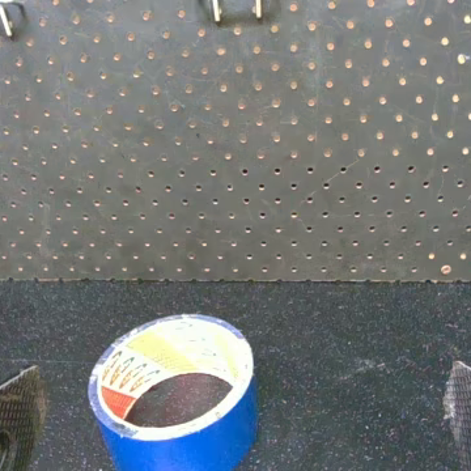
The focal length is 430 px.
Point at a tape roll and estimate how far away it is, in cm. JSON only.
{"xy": [172, 381], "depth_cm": 29.6}
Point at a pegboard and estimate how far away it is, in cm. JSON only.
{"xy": [348, 139], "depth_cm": 31.9}
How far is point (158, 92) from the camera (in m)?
0.317
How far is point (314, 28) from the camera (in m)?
0.287
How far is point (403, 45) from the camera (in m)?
0.286
